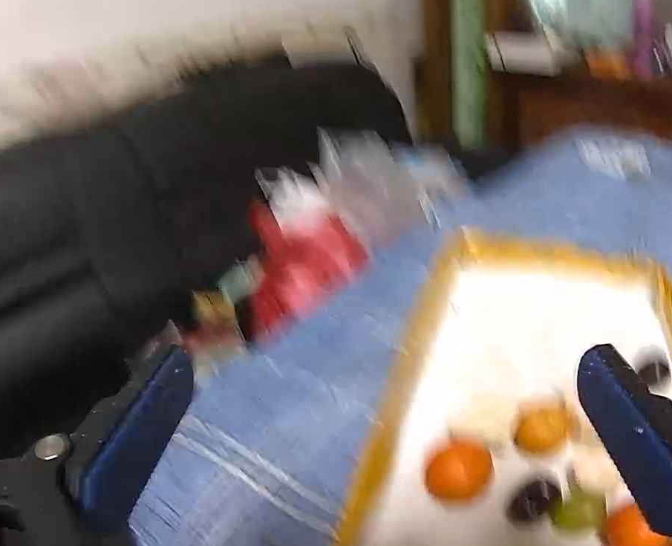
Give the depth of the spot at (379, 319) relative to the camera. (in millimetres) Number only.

346

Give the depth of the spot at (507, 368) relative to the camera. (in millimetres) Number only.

291

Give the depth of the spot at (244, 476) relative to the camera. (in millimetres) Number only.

224

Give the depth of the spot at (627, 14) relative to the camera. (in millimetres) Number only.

1043

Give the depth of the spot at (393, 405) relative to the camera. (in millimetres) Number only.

239

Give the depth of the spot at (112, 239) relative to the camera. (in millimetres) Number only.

825

